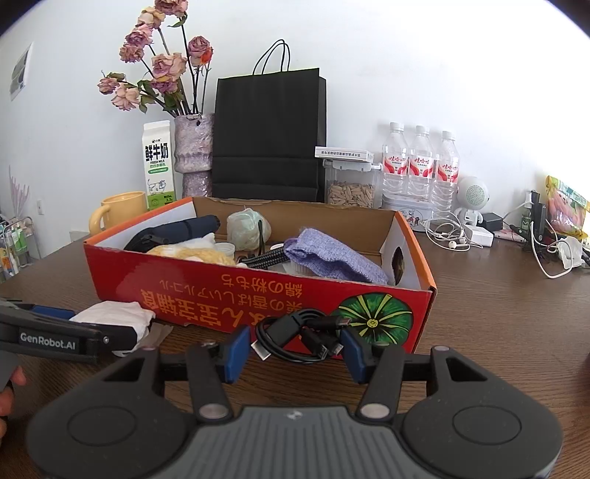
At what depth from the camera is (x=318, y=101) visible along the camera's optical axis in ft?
1.600

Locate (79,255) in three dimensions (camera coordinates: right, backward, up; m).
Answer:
(-0.388, -0.380, 0.018)

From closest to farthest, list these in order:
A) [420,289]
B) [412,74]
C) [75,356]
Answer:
[75,356]
[420,289]
[412,74]

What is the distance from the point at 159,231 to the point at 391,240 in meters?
0.285

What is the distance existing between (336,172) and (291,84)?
219 millimetres

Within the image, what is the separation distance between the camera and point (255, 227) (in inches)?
14.47

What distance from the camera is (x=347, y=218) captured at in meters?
0.383

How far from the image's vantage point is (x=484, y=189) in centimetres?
50.8

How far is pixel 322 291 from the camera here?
17.8 centimetres

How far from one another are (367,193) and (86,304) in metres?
0.527

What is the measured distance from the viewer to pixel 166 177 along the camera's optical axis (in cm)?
60.1

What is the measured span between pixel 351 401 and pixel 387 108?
634 mm

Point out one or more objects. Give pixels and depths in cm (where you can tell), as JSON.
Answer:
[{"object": "seed jar", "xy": [350, 184], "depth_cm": 54.4}, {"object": "coiled black cable", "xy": [291, 332]}, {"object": "purple cloth", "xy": [332, 258], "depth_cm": 21.3}]

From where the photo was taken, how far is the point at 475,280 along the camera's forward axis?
33.4 cm

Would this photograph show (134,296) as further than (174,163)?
No

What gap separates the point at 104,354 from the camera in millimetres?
188

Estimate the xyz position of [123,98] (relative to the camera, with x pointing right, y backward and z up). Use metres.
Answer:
(-0.408, -0.461, 0.396)

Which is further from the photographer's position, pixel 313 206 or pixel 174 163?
pixel 174 163
